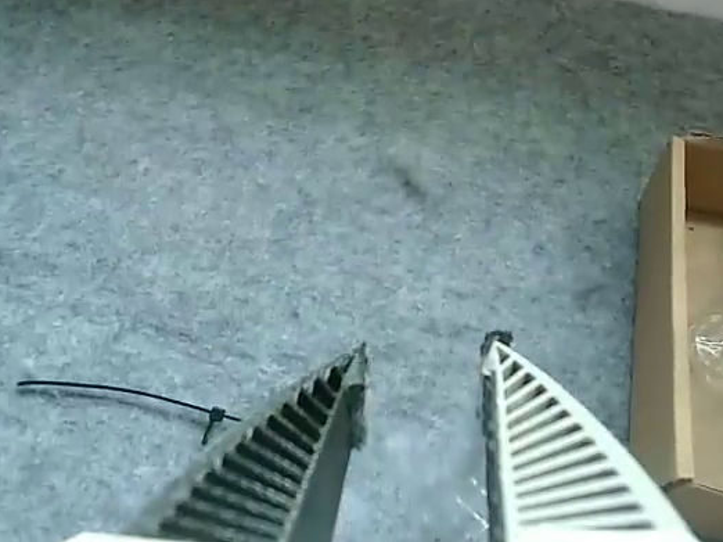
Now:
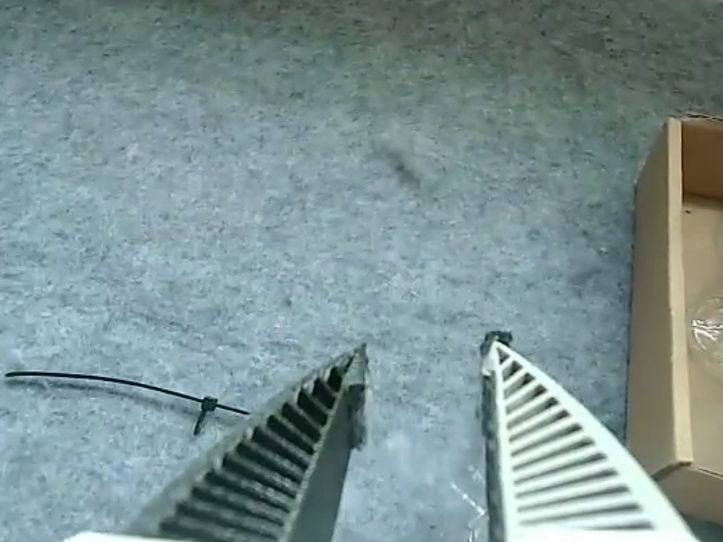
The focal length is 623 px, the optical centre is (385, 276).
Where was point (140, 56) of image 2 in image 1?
[152, 70]
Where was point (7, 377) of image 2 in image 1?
[18, 386]
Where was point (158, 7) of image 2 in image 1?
[170, 22]
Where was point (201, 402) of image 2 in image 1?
[209, 413]
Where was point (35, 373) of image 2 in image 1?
[45, 382]
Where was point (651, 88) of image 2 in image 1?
[655, 105]
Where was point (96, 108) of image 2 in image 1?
[108, 121]
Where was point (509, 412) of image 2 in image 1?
on the gripper
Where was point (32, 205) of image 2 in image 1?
[44, 216]
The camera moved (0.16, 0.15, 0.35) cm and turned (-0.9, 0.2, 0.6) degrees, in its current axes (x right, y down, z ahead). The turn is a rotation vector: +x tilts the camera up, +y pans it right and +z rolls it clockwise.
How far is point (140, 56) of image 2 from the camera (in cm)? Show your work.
In image 1: (152, 70)
Lens distortion: small
Corrected for the turn = (152, 70) rotated by (0.9, -0.2, -0.6) degrees = (146, 61)
Parallax in x = 146 - 140 = 6 px, too small to triangulate
Depth ≈ 32.4 cm
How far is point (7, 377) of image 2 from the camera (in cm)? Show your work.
In image 1: (18, 386)
Lens distortion: small
Corrected for the turn = (18, 386) rotated by (0.9, -0.2, -0.6) degrees = (17, 380)
Parallax in x = 17 - 7 = 10 px
Pixels from centre = 17 - 385 = -368 px
Depth = (focal length · move right - pixels from centre · move ahead) / parallax = (623 · 0.16 - (-368) · 0.35) / 10 = (99.68 - (-128.8)) / 10 = 228.48 / 10 = 22.8 cm
